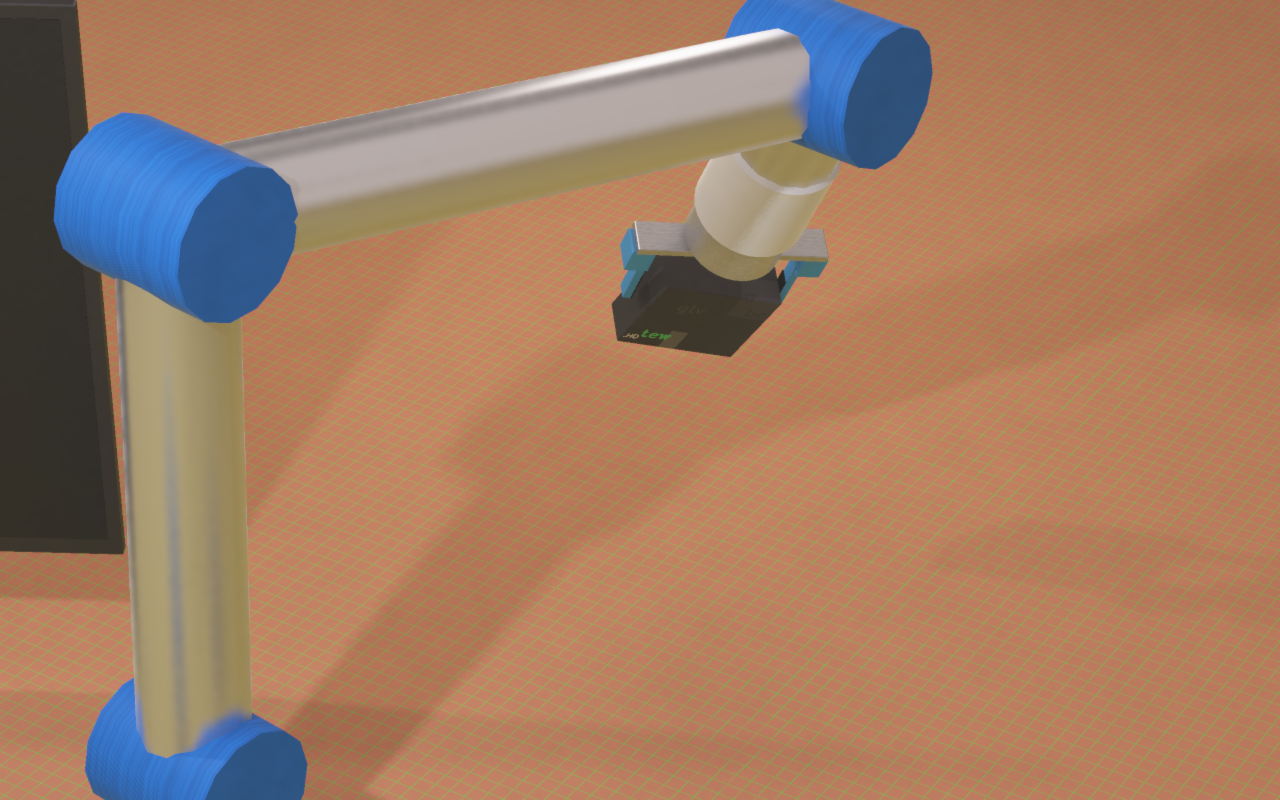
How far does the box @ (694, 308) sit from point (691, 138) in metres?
0.28
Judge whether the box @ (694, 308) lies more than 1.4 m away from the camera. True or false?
true
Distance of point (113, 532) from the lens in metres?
2.16
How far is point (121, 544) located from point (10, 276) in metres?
0.20
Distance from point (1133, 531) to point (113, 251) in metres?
0.87
